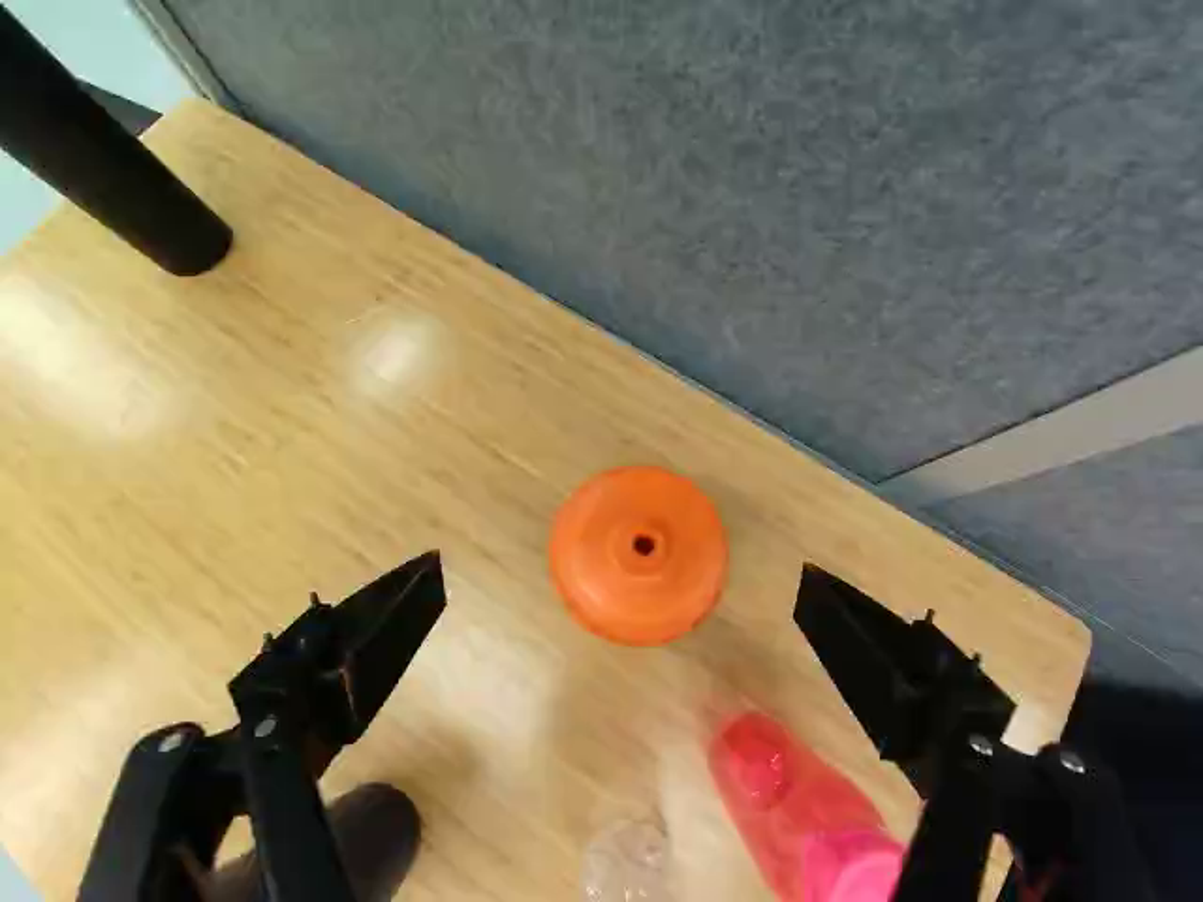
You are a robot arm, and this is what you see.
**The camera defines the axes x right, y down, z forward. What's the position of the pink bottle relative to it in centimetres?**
(8.4, 15.6, 18.9)

